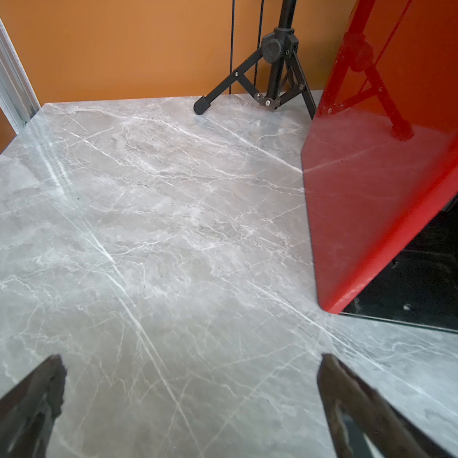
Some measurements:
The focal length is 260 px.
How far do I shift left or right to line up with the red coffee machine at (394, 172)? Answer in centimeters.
9.1 to the right
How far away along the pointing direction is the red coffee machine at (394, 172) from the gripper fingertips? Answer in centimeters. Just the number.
5.2
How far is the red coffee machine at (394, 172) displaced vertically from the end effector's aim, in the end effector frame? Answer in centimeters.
5.3 up
